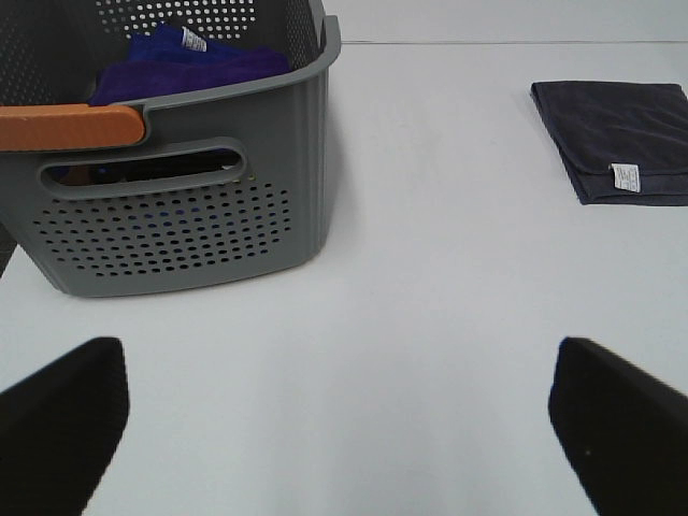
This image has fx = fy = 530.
Figure out whether pixel x=472, y=430 or pixel x=658, y=170 is nearer the camera. pixel x=472, y=430
Estimate the real-world distance between pixel x=472, y=430 and pixel x=48, y=32. In mm, please. 494
Find the depth of pixel x=125, y=321. In mm, please. 409
